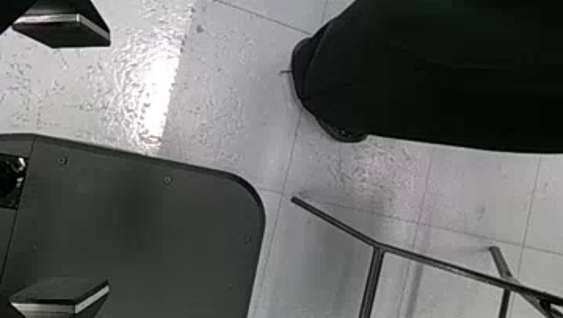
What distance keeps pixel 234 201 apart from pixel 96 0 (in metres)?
0.514

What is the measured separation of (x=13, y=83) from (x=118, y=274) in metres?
0.465

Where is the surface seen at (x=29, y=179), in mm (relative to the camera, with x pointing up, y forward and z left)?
(-22, 361, 278)

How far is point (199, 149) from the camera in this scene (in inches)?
27.73

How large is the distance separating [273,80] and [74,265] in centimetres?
52.5

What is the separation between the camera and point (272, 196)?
749mm

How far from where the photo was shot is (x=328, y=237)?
789 mm

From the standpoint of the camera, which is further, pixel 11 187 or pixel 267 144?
pixel 267 144

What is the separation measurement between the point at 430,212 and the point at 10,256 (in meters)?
0.847

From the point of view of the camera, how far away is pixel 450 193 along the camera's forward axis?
2.906ft

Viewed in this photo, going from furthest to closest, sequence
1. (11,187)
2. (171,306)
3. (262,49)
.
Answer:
1. (262,49)
2. (171,306)
3. (11,187)

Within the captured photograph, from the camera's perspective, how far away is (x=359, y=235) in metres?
0.657

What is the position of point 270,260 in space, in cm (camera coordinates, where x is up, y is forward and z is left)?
(-22.6, 74.9, 2.5)

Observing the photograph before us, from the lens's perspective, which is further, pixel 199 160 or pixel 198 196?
pixel 199 160

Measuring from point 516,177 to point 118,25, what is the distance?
106.0 centimetres

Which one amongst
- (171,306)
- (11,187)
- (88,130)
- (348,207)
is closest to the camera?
(11,187)

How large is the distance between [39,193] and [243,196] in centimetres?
23.1

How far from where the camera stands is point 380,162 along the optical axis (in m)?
0.828

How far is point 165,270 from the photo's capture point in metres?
0.404

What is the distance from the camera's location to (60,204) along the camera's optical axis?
371 mm

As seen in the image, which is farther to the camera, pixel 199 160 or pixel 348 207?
pixel 348 207

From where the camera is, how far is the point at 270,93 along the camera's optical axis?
748 mm

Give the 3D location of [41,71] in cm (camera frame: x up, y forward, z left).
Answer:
(16.6, 62.0, 45.1)
